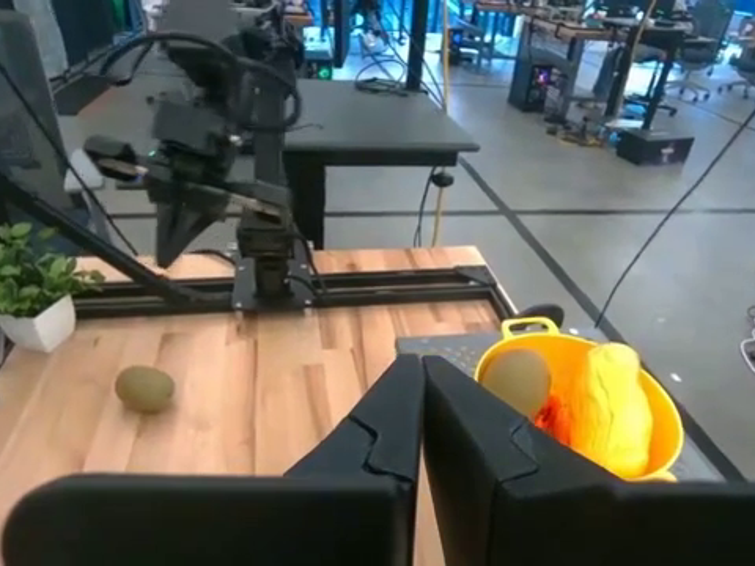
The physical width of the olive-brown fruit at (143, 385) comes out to 6.6 centimeters.
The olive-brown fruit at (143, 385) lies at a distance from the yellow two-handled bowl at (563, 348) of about 47.8 centimeters.
